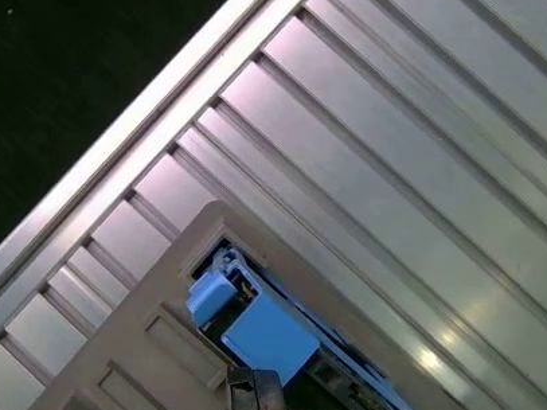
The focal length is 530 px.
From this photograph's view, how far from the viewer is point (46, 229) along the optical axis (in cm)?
32.3

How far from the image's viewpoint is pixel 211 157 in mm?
333

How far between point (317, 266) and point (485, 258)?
0.106m

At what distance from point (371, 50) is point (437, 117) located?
6.0cm

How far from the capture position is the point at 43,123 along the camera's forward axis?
1.095m

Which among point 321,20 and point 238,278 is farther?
point 321,20

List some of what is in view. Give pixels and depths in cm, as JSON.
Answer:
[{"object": "fixture plate", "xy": [137, 363], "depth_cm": 32.0}, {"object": "tabletop", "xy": [434, 79], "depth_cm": 34.5}]

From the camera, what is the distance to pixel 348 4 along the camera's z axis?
339 mm

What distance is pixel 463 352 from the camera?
1.142 feet

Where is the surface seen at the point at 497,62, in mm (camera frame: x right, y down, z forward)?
(143, -91, 347)

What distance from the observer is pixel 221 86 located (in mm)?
332

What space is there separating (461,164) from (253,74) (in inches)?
5.64

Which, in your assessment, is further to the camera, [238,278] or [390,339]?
[390,339]

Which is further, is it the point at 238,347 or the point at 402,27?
the point at 402,27

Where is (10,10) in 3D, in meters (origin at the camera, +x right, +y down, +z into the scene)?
(-0.577, -0.427, 1.085)

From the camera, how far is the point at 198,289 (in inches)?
7.97

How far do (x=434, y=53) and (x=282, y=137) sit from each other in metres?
0.112

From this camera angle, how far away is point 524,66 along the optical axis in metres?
0.349
